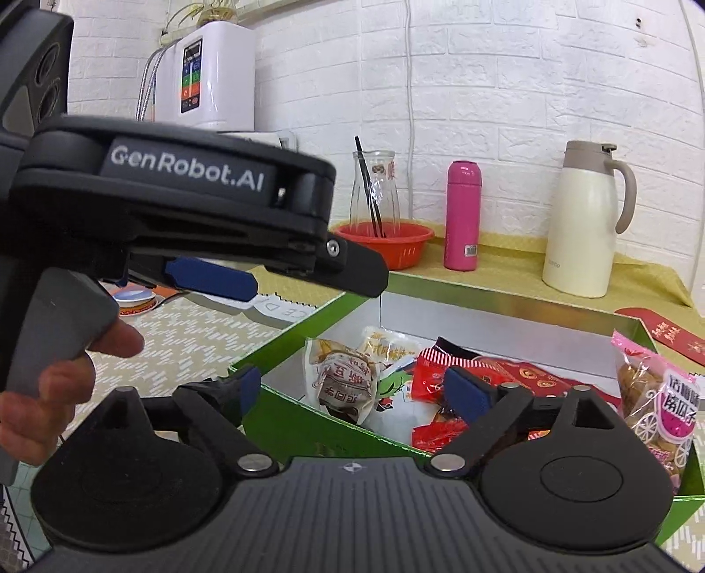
**Is it the brown snack packet located at (346, 381) or point (429, 212) that's farther from the camera?**
Point (429, 212)

**For this image, determine the depth of the green box located at (282, 417). A rough figure will do.**
17 cm

**Need the camera-distance difference: point (264, 408) minus point (364, 277). A rough figure will do.**
5 cm

